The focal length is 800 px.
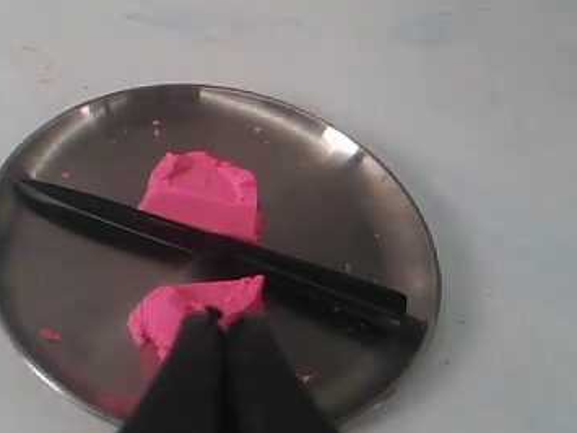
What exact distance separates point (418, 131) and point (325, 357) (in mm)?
221

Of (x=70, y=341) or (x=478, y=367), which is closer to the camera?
(x=70, y=341)

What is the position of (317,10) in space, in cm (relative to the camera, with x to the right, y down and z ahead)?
(2.5, -17.4, 67.1)

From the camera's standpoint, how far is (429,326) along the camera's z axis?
1.474ft

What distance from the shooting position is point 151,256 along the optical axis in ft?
1.484

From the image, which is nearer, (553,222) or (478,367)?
(478,367)

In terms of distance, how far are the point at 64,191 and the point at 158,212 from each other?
5.7 cm

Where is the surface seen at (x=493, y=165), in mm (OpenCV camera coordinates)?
(144, -37, 581)

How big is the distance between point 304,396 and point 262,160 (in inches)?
17.12

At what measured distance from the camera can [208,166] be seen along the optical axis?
0.465 meters

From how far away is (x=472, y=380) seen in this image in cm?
44.8

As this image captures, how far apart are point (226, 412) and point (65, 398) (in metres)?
0.301

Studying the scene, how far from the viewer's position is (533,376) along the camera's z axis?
18.08 inches

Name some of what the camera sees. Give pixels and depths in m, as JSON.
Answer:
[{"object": "knife", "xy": [218, 256], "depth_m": 0.451}]

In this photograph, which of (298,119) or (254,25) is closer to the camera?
(298,119)

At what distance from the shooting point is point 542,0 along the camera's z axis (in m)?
0.768

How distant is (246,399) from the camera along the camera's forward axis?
92mm

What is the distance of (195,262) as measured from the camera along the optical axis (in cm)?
45.5
